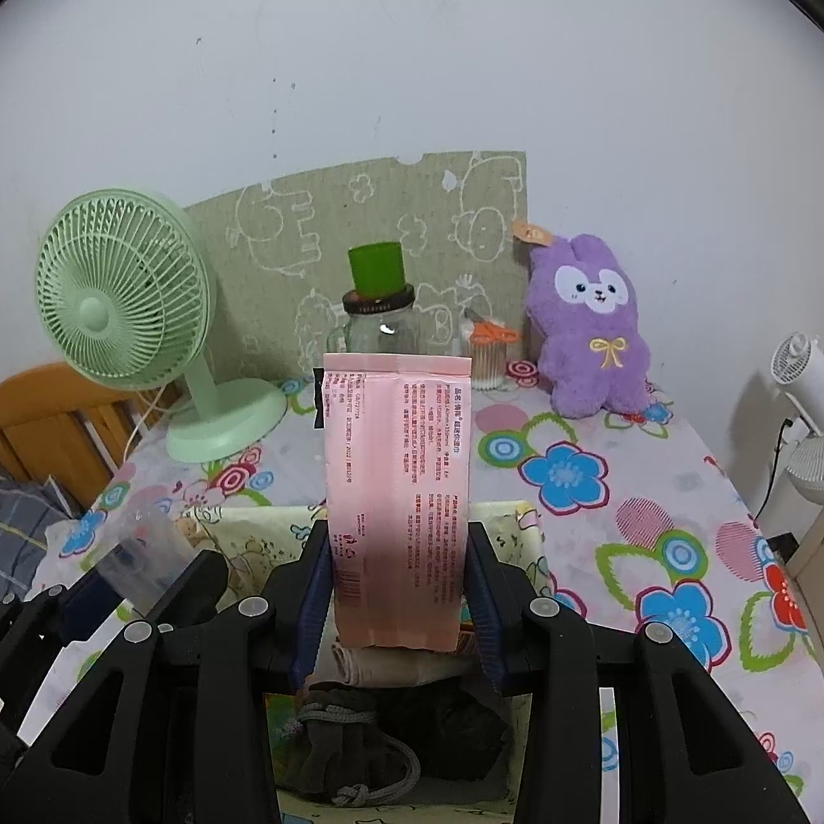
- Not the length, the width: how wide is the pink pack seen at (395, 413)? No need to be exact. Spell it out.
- Four centimetres.
